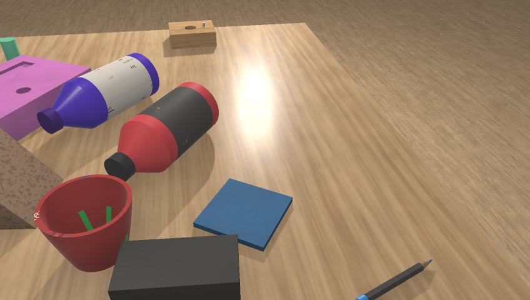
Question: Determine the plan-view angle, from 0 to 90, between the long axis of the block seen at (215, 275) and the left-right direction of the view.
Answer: 5 degrees

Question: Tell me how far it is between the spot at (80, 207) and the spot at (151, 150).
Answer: 9.1 centimeters

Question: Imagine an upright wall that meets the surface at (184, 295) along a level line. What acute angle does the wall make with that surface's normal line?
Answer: 90 degrees

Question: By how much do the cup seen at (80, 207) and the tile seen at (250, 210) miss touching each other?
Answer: 5.9 centimeters

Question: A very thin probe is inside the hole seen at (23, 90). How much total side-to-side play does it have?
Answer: 1.9 centimeters

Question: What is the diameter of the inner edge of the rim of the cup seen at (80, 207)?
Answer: 7.0 centimeters

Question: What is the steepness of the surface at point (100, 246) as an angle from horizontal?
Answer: 77 degrees

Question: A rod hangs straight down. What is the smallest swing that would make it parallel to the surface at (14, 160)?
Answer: 33 degrees

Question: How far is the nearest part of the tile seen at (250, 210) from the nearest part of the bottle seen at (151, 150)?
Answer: 6.4 centimeters

